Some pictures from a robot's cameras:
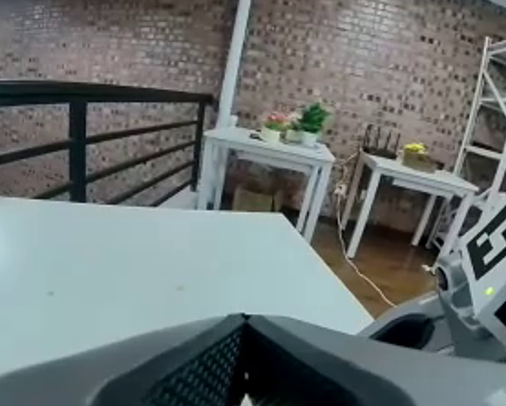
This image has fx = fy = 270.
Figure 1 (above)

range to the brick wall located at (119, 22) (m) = 2.26
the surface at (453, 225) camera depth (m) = 1.86
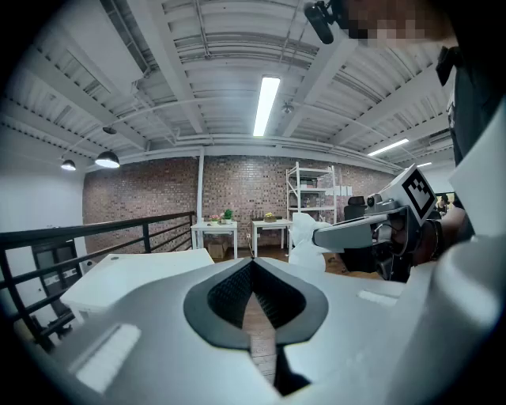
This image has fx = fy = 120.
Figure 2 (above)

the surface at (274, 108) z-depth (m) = 2.00
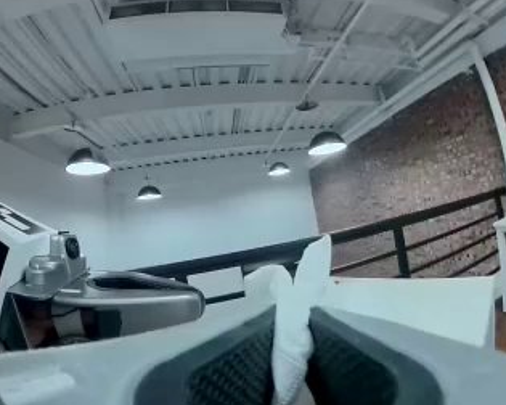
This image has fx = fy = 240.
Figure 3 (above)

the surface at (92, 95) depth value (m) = 2.79
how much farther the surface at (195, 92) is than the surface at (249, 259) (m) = 1.63
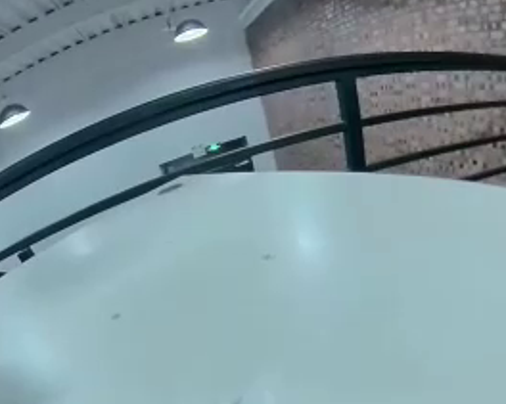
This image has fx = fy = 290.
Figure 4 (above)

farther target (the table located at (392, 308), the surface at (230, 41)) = surface at (230, 41)
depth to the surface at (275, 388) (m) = 0.13
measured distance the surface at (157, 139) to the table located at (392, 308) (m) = 5.84
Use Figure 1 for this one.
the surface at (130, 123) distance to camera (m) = 2.59
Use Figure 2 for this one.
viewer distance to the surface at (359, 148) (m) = 3.05
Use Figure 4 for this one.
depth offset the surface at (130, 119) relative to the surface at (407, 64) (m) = -0.21
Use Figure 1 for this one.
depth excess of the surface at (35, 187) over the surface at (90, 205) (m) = 2.58
